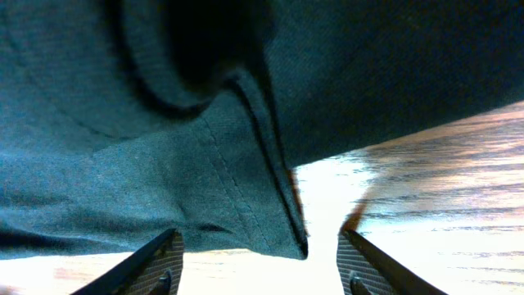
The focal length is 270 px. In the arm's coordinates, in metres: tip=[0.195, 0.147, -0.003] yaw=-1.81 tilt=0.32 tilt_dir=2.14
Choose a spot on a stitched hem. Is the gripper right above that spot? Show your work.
Stitched hem: pixel (237, 180)
Spot straight below the gripper: (263, 227)
Offset right in the picture ~ -0.009 m
Offset up in the picture ~ 0.021 m
Picture right, in the arm's axes = (cos(yaw), sin(yaw)) = (cos(-1.81), sin(-1.81)) = (-0.237, -0.972)
Picture up, in the arm's axes = (-sin(yaw), cos(yaw)) = (0.972, -0.237)
Move = offset right * picture right + offset up * picture up = -0.009 * (-0.237, -0.972) + 0.021 * (0.972, -0.237) = (0.023, 0.004) m
Goal = tip + move = (0.195, 0.147) + (0.023, 0.004) = (0.218, 0.151) m
Distance to move = sqrt(0.023**2 + 0.004**2) = 0.023 m
Lined up (within 0.02 m)? 0.023 >= 0.02, so no
